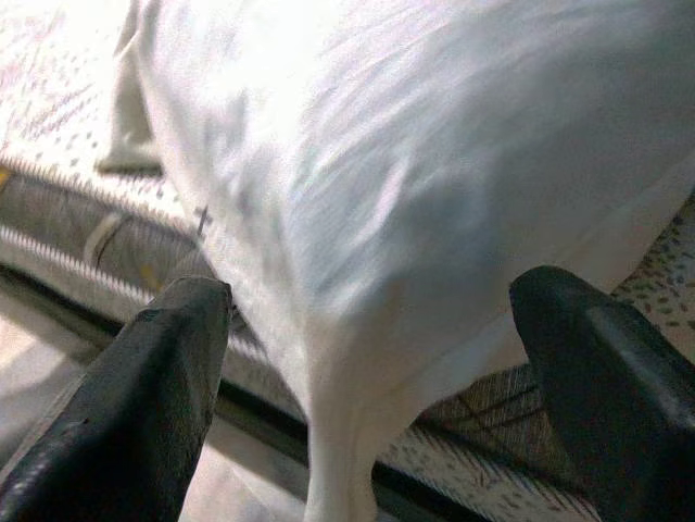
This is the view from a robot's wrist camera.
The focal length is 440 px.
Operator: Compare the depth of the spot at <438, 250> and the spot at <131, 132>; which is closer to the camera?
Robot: the spot at <438, 250>
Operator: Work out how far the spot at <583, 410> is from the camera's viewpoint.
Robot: 0.077 metres
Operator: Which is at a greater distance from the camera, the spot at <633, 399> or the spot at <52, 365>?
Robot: the spot at <52, 365>
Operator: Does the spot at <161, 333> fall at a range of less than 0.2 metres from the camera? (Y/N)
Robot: Y
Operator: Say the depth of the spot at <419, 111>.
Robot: 0.099 metres
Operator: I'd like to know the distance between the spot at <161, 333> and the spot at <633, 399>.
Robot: 0.071 metres
